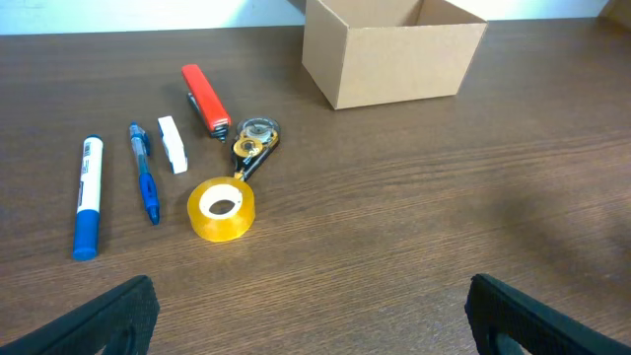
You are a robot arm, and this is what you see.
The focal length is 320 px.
Question: The yellow tape roll — how wide is it in reality?
(A) 10.6cm
(B) 1.2cm
(C) 5.1cm
(D) 2.5cm
Answer: (C) 5.1cm

Question: Depth reading at the white-and-blue marker?
(A) 36.6cm
(B) 15.9cm
(C) 24.1cm
(D) 55.4cm
Answer: (C) 24.1cm

Question: Along the viewing direction, how far away is the yellow tape roll?
(A) 10.2cm
(B) 16.0cm
(C) 25.0cm
Answer: (C) 25.0cm

Question: What's the depth of the blue pen at column 141, row 147 in this frame?
(A) 31.2cm
(B) 15.2cm
Answer: (A) 31.2cm

Question: I want to know how far the white-and-blue marker at column 86, row 226 is from the yellow tape roll at column 220, row 226.
(A) 27.4cm
(B) 10.1cm
(C) 16.6cm
Answer: (B) 10.1cm

